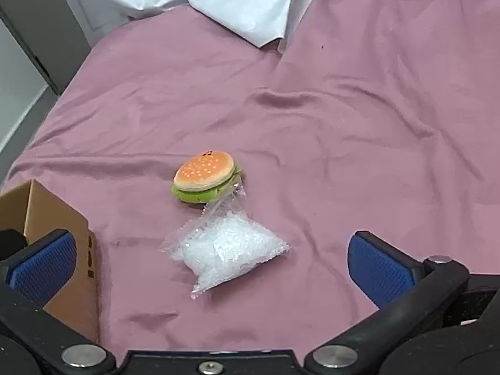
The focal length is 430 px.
Depth comparison of the burger and the bag: the farther is the burger.
As the crow flies, the box at pixel (61, 217) to the burger at pixel (205, 177) is 5 inches.
